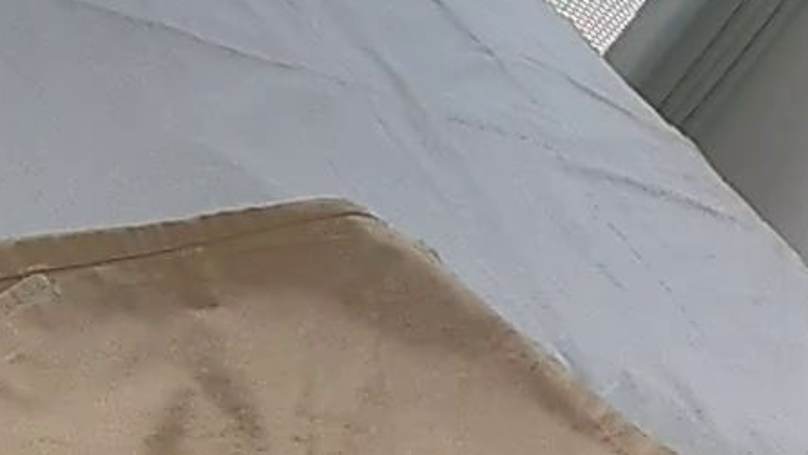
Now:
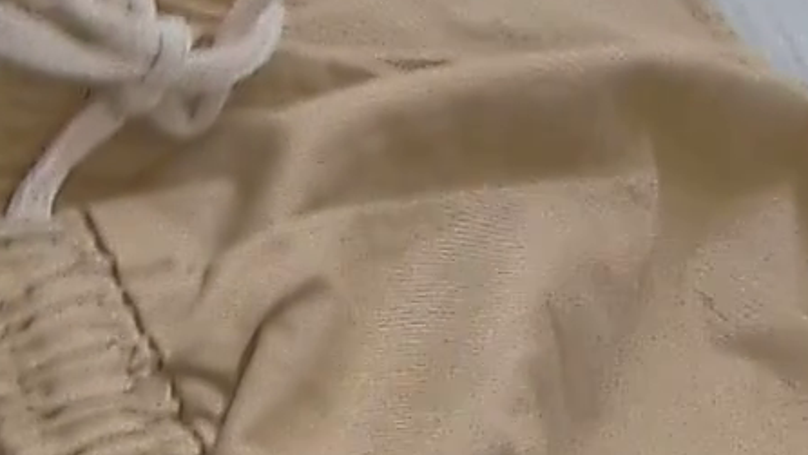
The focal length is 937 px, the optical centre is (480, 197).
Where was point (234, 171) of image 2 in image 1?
out of view
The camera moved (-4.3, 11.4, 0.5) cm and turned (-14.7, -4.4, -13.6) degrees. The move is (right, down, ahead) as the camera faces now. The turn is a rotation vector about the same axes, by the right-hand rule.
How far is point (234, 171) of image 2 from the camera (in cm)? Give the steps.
Same point in image 1: out of view, so can't triangulate
Depth: about 18.6 cm
